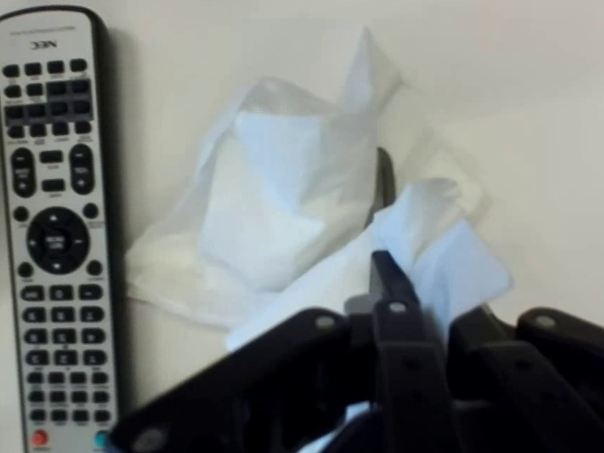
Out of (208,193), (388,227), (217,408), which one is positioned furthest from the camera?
(208,193)

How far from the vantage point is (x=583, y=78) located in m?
0.214

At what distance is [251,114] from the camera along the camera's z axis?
18.2cm

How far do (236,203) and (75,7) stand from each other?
0.369 ft

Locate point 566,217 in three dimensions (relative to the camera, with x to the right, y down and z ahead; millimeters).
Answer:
(112, -4, 219)

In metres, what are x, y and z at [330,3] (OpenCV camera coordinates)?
(0.012, -0.096, 0.225)

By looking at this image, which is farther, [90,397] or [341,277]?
[90,397]

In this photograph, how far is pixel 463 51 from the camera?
0.720ft

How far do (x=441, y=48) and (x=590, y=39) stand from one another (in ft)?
0.195

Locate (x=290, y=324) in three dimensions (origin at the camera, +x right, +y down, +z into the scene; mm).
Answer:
(-3, 23, 119)

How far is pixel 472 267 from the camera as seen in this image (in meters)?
0.137

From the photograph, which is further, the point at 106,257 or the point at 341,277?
the point at 106,257

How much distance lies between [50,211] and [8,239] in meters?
0.026

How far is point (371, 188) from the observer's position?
0.190m

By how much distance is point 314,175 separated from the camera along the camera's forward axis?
180 millimetres

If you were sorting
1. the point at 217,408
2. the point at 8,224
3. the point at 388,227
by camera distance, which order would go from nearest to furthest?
the point at 217,408, the point at 388,227, the point at 8,224

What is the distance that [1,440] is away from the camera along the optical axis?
0.262m

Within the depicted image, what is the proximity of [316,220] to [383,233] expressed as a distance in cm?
3.3

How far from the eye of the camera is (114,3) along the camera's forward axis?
23.7 centimetres

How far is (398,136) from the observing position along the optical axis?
0.224 m

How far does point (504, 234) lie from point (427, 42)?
0.089m

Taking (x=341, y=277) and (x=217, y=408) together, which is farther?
(x=341, y=277)

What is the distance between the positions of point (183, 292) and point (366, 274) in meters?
0.103
